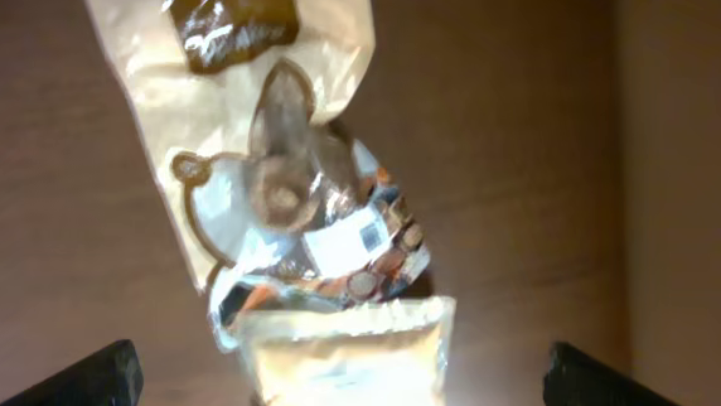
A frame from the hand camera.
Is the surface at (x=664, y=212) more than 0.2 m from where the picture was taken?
yes
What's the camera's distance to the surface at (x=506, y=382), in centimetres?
That's 33.5 cm.
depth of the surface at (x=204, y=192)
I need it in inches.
Close to 9.9 in.
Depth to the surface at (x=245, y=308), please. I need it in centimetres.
About 26.5 cm from the camera.
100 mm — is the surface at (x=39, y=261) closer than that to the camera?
no
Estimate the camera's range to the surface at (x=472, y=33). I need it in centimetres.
Estimated at 30.3 cm.
